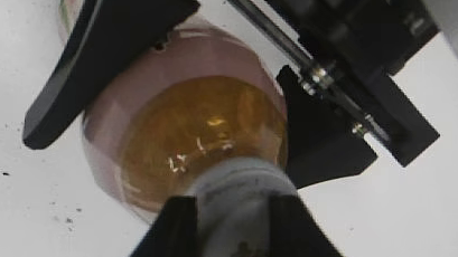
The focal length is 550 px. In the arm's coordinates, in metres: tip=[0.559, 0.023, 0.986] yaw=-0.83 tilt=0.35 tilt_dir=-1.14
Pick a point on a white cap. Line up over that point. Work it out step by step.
White cap: pixel (235, 250)
Going straight down, the gripper lands at: (234, 242)
Error right in the image ~ -0.003 m
Error up in the image ~ 0.006 m
Image right, in the arm's axes = (cos(yaw), sin(yaw)) = (cos(-0.83), sin(-0.83)) = (0.675, -0.738)
Image up, in the arm's axes = (-sin(yaw), cos(yaw)) = (0.738, 0.675)
Move = error right * image right + error up * image up = -0.003 * (0.675, -0.738) + 0.006 * (0.738, 0.675) = (0.002, 0.006) m
Goal = tip + move = (0.559, 0.023) + (0.002, 0.006) = (0.561, 0.029) m
Length of the move = sqrt(0.002**2 + 0.006**2) = 0.006 m
Lined up before moving (within 0.02 m)? 0.006 < 0.02, so yes
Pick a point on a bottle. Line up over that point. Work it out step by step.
Bottle: pixel (183, 120)
Going straight down, the gripper lands at: (234, 242)
Error right in the image ~ -0.004 m
Error up in the image ~ 0.019 m
Image right, in the arm's axes = (cos(yaw), sin(yaw)) = (cos(-0.83), sin(-0.83)) = (0.675, -0.738)
Image up, in the arm's axes = (-sin(yaw), cos(yaw)) = (0.738, 0.675)
Move = error right * image right + error up * image up = -0.004 * (0.675, -0.738) + 0.019 * (0.738, 0.675) = (0.011, 0.016) m
Goal = tip + move = (0.559, 0.023) + (0.011, 0.016) = (0.570, 0.039) m
Length of the move = sqrt(0.011**2 + 0.016**2) = 0.019 m
Lined up before moving (within 0.02 m)? 0.019 < 0.02, so yes
